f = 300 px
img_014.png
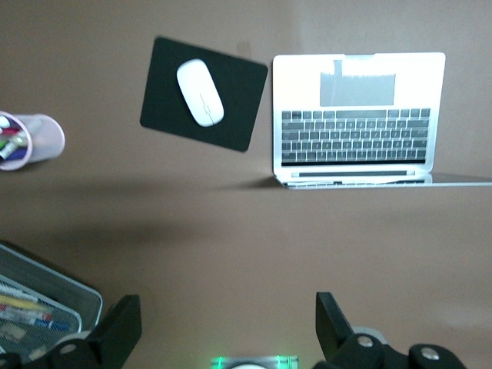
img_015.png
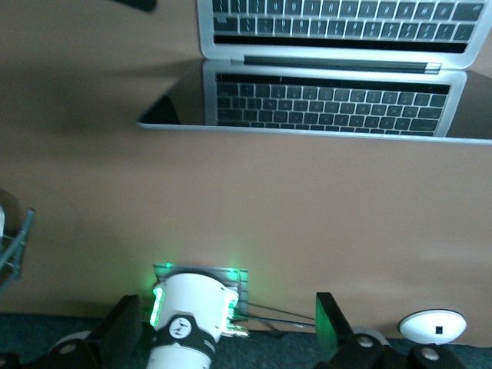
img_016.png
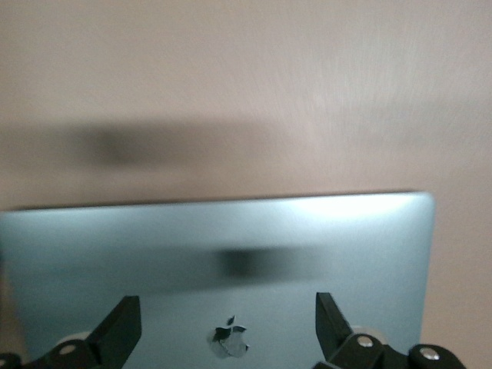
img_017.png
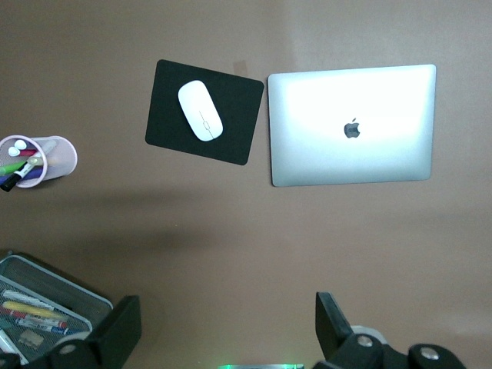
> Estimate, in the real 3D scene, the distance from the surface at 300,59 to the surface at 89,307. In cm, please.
64.6 cm
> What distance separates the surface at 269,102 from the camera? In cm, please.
55.4 cm
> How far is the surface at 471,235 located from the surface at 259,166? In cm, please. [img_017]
44.3 cm
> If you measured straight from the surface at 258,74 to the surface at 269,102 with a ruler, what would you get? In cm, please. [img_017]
5.7 cm
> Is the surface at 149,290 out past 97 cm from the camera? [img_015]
no
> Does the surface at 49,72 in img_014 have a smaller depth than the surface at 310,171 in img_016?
no
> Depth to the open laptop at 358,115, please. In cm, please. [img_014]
53.9 cm
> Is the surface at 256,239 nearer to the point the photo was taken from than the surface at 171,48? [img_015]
no
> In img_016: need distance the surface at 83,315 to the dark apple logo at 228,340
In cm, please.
11.1 cm
